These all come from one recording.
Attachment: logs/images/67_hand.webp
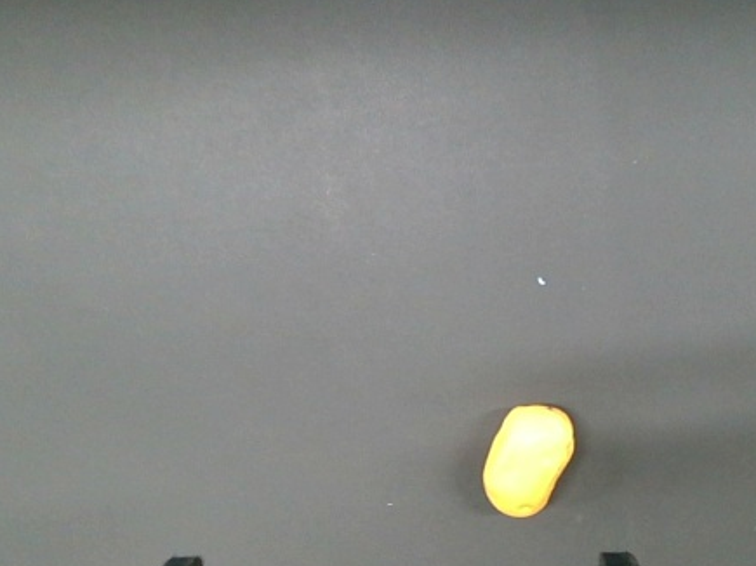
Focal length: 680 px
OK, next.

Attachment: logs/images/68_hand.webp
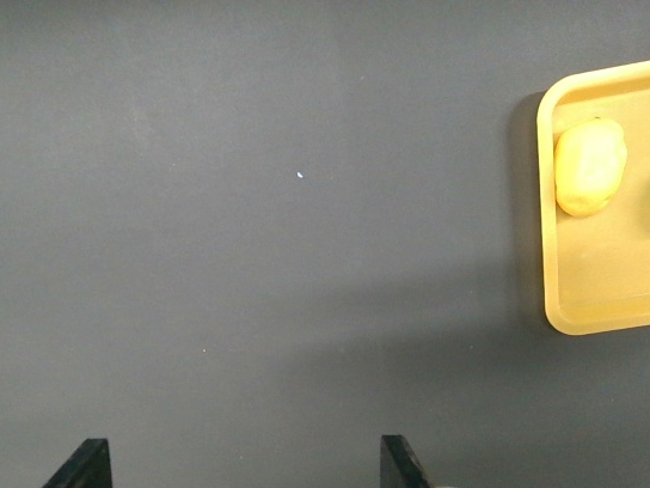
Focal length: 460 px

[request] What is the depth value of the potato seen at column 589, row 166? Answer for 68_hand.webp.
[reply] 43.8 cm
